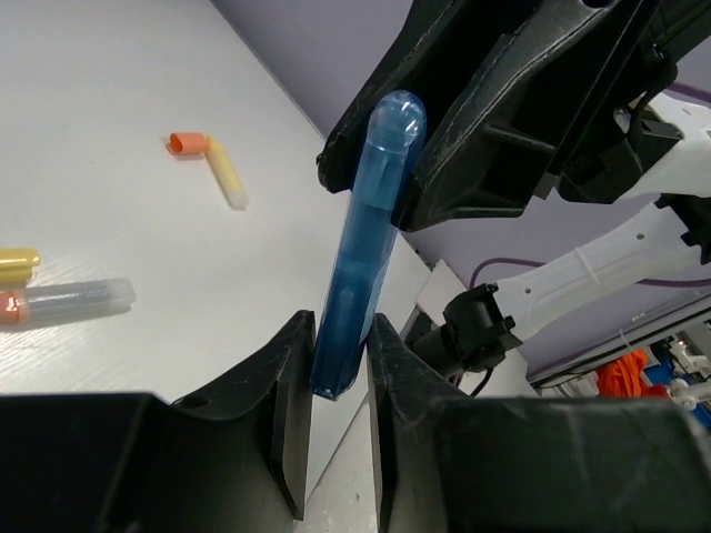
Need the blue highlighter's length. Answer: 8.0 cm
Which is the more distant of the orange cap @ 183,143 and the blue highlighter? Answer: the orange cap
